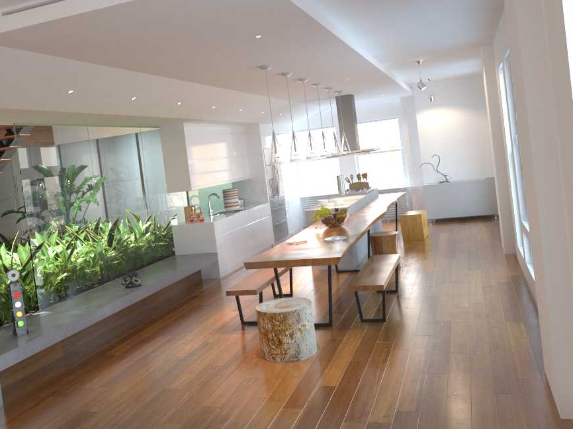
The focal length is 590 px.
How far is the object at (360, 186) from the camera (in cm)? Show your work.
Opposite edges: (349, 187), (369, 185)
Real span ≈ 37.0 cm
Apparent span = √((369 − 349)² + (187 − 185)²) = 20 px
Depth = focal length × real span ÷ apparent span = 590 × 37.0 ÷ 20 = 1091.5 cm
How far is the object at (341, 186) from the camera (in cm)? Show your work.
Opposite edges: (339, 175), (342, 196)
Real span ≈ 36.2 cm
Apparent span = √((342 − 339)² + (196 − 175)²) = 21 px
Depth = focal length × real span ÷ apparent span = 590 × 36.2 ÷ 21 = 1017.0 cm
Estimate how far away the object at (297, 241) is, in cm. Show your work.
Opposite edges: (286, 241), (307, 241)
Real span ≈ 22.0 cm
Apparent span = 307 − 286 = 21 px
Depth = focal length × real span ÷ apparent span = 590 × 22.0 ÷ 21 = 618.1 cm
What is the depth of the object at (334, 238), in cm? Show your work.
Opposite edges: (324, 239), (346, 238)
Real span ≈ 22.2 cm
Apparent span = √((346 − 324)² + (239 − 238)²) = 22 px
Depth = focal length × real span ÷ apparent span = 590 × 22.2 ÷ 22 = 595.4 cm
